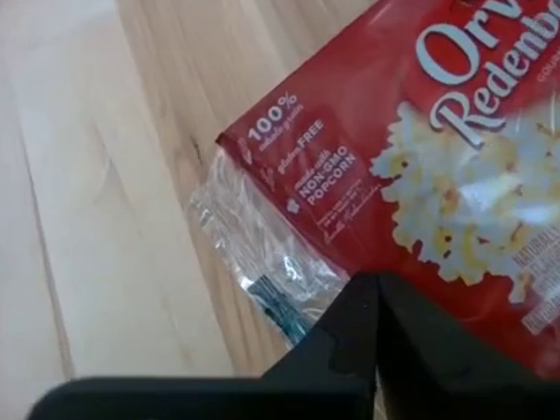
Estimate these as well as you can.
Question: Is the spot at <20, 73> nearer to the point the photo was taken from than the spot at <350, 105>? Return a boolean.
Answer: false

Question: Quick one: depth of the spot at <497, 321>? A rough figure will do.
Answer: 9 cm

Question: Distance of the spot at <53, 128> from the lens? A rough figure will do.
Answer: 14 cm

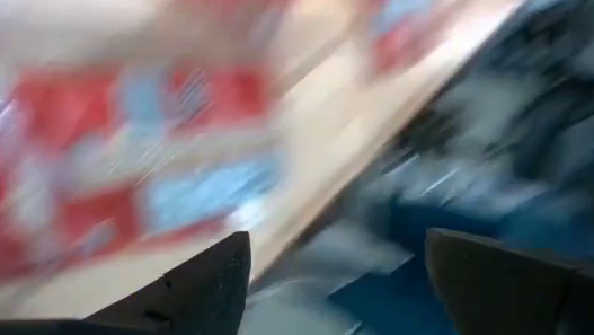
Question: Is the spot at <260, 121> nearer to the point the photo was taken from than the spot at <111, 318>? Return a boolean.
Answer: false

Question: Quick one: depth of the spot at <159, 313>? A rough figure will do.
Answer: 6 cm

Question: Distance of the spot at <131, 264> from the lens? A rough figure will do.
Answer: 28 cm

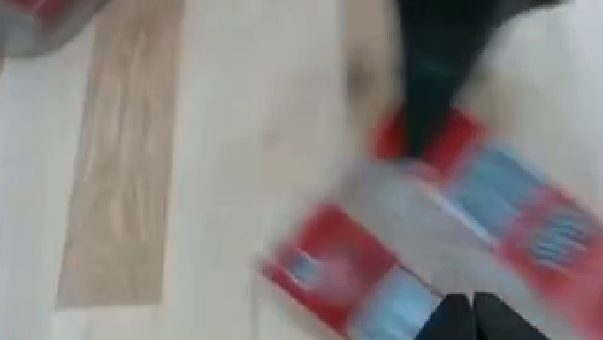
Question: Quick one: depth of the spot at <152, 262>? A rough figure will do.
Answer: 28 cm

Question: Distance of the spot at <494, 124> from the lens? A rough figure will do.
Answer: 30 cm

